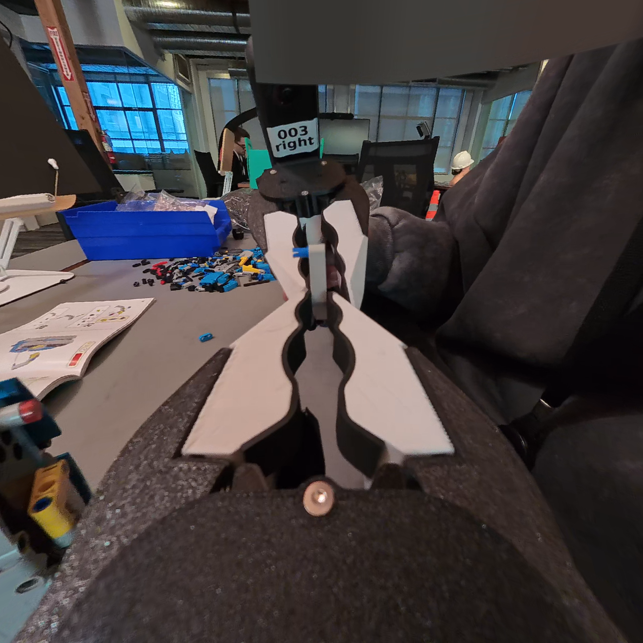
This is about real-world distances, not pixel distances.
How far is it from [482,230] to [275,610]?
1.138ft

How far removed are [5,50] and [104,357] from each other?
23.02 inches

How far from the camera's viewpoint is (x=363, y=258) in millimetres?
184

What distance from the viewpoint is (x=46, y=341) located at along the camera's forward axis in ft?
1.00

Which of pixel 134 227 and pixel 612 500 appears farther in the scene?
pixel 134 227

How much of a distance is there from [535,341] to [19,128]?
76.1cm

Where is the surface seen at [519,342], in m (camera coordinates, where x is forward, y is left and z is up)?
(0.218, -0.157, -0.016)

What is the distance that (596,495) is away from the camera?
14.6cm

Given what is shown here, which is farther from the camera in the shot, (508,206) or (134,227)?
(134,227)

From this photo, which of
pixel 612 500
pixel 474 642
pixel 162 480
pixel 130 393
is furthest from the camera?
pixel 130 393

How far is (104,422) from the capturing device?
0.23m

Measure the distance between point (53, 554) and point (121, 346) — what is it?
263 millimetres

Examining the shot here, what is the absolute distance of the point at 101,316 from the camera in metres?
0.38

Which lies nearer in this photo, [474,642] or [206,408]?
[474,642]

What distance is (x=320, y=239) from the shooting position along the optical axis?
9.57 inches

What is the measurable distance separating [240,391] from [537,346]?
0.22 metres

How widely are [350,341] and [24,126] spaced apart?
0.69 m

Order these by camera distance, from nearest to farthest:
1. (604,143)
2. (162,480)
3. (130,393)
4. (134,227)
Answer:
1. (162,480)
2. (604,143)
3. (130,393)
4. (134,227)

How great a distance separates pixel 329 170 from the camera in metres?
0.23

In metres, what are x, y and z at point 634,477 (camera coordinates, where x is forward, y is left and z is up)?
(0.133, -0.151, -0.075)

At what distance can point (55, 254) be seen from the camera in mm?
634

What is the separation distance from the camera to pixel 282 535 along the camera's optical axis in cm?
4.7

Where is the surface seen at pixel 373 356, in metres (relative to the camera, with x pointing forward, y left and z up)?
(0.091, -0.017, -0.011)
